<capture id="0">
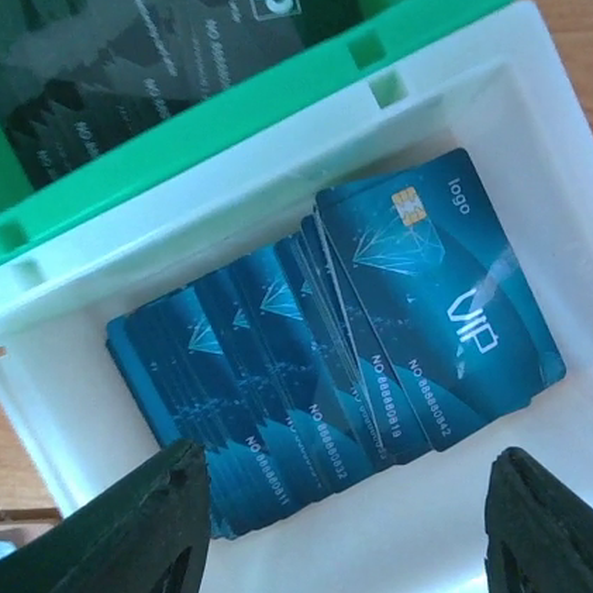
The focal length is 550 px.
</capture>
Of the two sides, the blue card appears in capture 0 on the right.
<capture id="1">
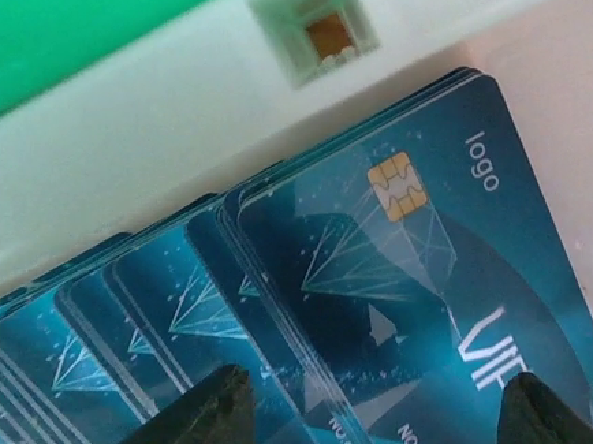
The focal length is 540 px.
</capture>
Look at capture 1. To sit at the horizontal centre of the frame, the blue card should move left.
